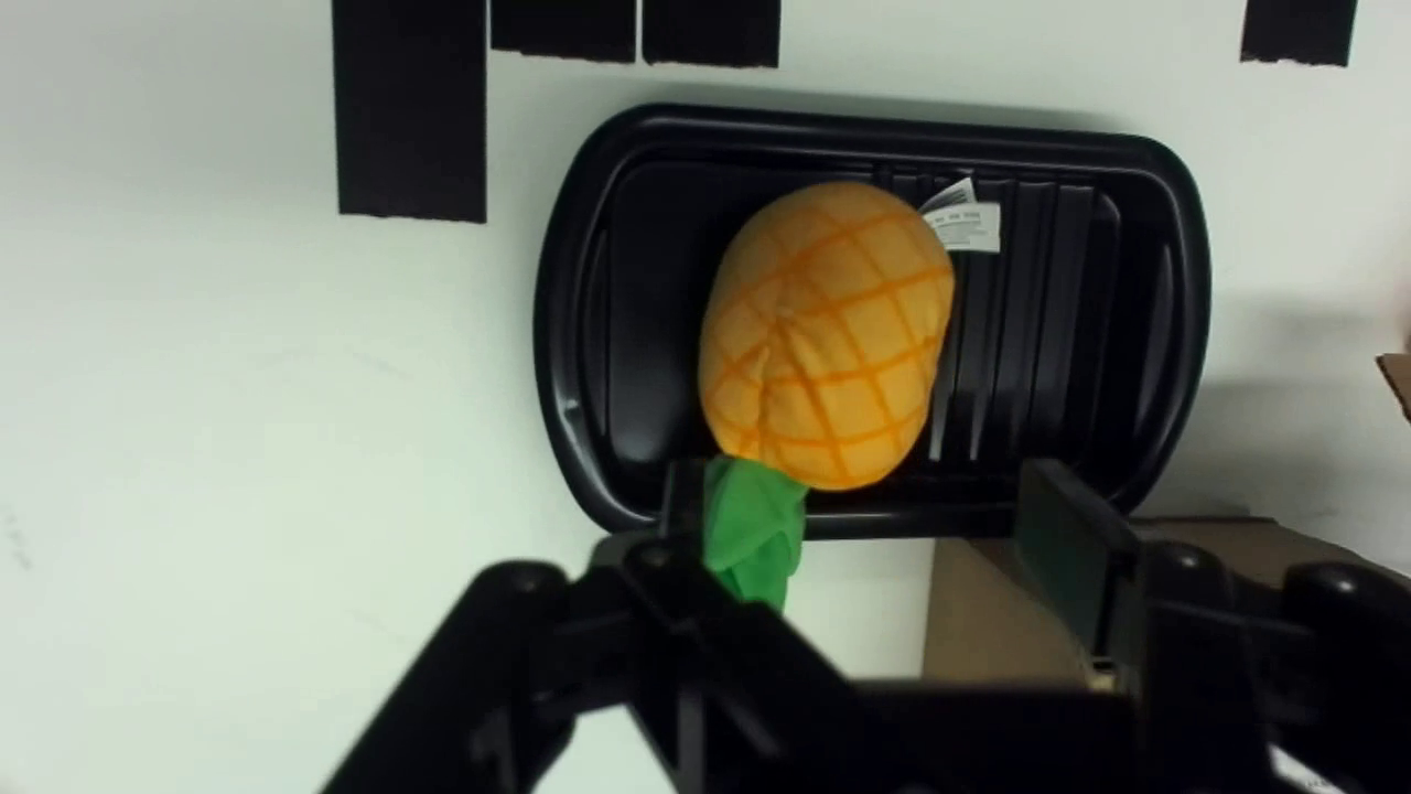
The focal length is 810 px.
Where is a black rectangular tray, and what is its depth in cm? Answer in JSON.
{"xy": [1174, 222], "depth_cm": 30.3}
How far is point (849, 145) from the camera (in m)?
0.28
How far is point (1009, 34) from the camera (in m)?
0.31
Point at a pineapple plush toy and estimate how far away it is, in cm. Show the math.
Location: (827, 342)
Endpoints: (699, 367), (925, 419)
Apparent size = sqrt((925 - 699)**2 + (419 - 367)**2) = 232 px
Physical size ~ 7.5 cm
Distance = focal length * physical size / apparent size = 810 * 7.5 / 232 = 26.2 cm
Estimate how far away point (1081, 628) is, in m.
0.14
